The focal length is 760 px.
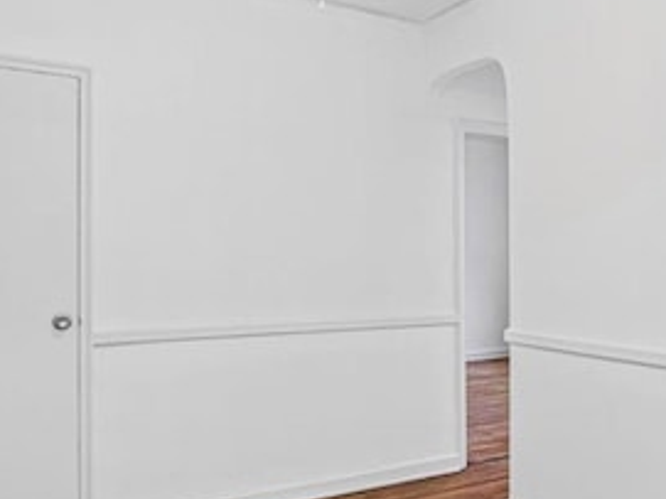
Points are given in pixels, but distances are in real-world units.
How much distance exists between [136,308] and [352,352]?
1.15 metres

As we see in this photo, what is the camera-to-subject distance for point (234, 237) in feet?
13.5

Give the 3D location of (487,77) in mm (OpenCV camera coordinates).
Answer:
(1013, -1124, 4865)

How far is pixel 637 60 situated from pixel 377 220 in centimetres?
193

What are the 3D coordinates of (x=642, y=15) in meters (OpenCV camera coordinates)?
(1.22, -0.93, 2.84)

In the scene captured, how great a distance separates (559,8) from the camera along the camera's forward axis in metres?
3.34

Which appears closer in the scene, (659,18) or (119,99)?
(659,18)

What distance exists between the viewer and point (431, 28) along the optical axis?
14.7ft

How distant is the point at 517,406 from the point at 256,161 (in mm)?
1852

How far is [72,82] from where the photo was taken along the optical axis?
3838 mm

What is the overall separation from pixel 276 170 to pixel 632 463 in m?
2.35

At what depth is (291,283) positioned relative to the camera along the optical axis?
424cm

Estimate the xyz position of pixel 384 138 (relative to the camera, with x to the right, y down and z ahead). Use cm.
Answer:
(32, -64, 446)

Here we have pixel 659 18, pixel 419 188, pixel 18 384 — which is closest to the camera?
pixel 659 18

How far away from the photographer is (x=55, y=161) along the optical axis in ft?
12.5

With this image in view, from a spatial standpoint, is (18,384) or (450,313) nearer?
(18,384)

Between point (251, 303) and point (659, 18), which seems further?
point (251, 303)

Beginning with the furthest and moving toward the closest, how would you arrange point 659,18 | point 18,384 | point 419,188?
point 419,188, point 18,384, point 659,18

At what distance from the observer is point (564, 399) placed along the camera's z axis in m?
3.34

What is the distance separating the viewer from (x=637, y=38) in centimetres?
286

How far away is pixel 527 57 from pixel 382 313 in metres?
1.69

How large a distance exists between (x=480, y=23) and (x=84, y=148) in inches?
79.7

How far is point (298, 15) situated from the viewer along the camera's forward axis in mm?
4249
